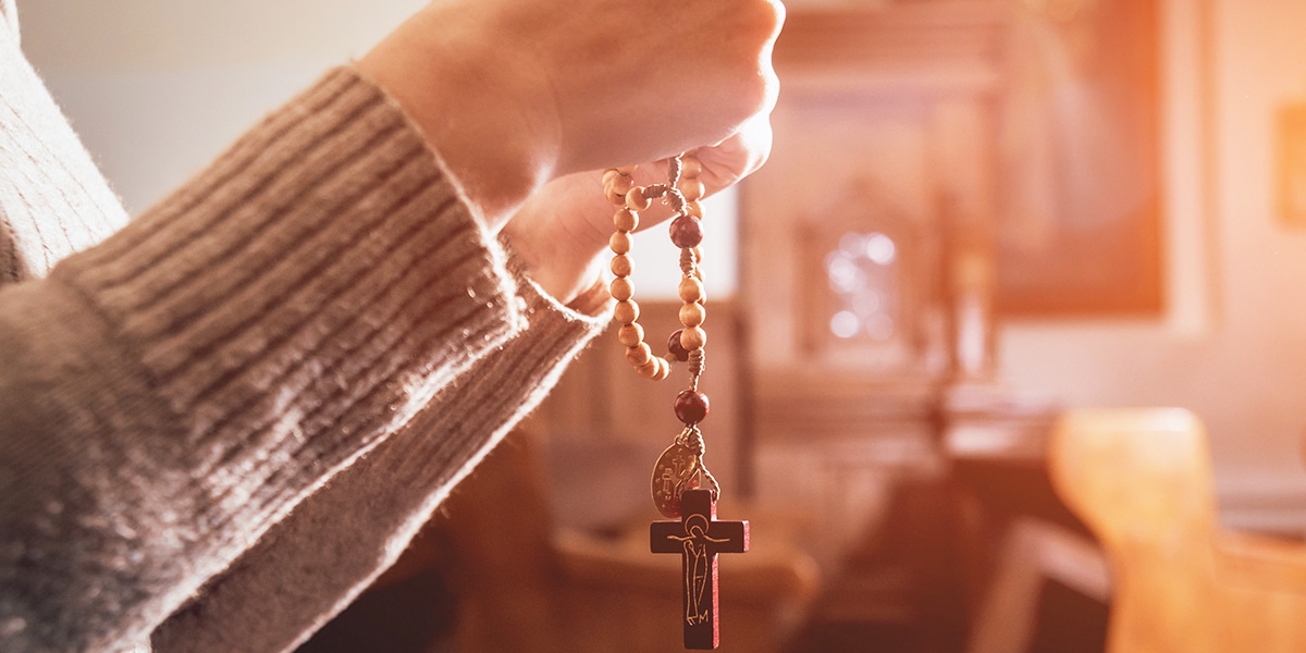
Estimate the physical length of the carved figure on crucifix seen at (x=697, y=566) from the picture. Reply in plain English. Around 32 millimeters long.
